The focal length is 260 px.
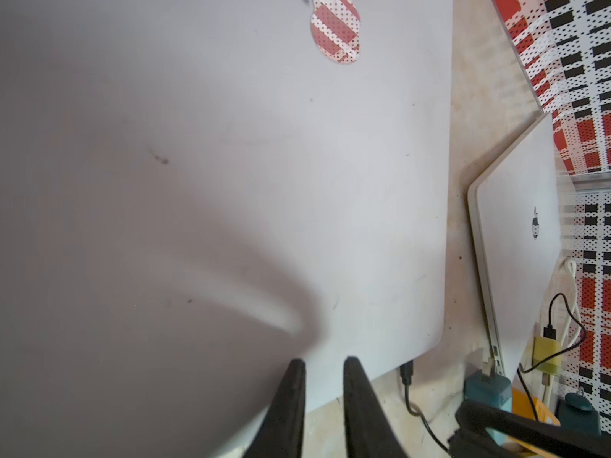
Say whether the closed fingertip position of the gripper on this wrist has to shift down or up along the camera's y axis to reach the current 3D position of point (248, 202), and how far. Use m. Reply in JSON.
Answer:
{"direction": "up", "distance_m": 0.058}

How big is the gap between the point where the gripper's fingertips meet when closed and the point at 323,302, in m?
0.024

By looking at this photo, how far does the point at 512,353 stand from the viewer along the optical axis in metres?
0.262

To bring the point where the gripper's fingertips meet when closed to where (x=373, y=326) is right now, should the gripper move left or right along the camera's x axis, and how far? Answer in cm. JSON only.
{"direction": "right", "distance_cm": 2.8}

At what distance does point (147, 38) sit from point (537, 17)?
0.481 metres

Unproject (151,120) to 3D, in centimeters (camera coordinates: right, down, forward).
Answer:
(-4.1, -2.7, 7.2)

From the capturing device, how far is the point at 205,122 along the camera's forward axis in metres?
0.079

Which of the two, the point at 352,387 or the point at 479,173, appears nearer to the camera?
the point at 352,387

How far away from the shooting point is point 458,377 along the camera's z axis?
21.3 cm

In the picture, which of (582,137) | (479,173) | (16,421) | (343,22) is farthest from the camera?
(582,137)

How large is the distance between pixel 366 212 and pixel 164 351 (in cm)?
9.1

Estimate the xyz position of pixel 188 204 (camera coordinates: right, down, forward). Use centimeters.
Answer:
(-3.4, -0.7, 7.8)

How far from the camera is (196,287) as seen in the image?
80 millimetres

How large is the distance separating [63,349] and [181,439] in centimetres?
4.0

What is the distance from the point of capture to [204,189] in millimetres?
80

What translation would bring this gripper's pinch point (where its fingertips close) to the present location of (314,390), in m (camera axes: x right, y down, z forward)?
(-0.002, 0.012, 0.010)

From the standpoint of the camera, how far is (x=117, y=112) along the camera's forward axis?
68 millimetres

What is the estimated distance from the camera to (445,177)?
16.6cm

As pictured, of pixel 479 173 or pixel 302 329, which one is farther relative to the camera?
pixel 479 173

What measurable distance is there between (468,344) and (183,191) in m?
0.259

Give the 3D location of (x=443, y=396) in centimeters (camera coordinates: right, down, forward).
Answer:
(11.1, 12.5, 19.9)

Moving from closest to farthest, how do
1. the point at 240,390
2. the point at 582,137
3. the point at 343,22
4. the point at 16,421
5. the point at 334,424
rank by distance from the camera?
1. the point at 16,421
2. the point at 240,390
3. the point at 343,22
4. the point at 334,424
5. the point at 582,137

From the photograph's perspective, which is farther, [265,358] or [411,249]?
[411,249]

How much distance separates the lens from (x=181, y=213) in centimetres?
7.7

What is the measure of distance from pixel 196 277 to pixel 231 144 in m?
0.040

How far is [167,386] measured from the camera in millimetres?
76

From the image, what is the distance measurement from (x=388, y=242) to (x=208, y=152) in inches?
3.67
